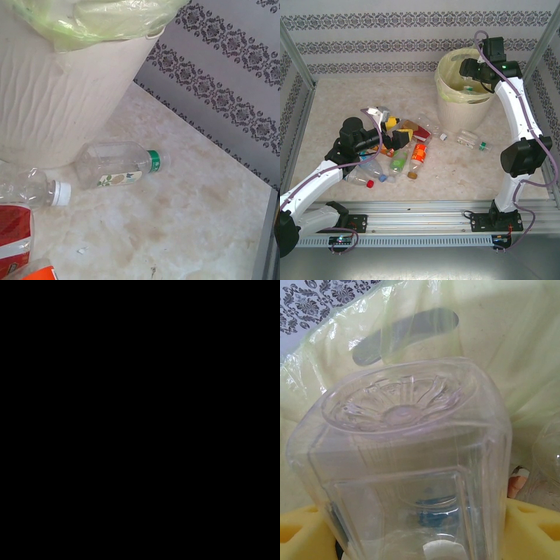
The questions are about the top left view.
fingertip distance (the green-capped bottle at pixel (119, 165)) - 0.35 meters
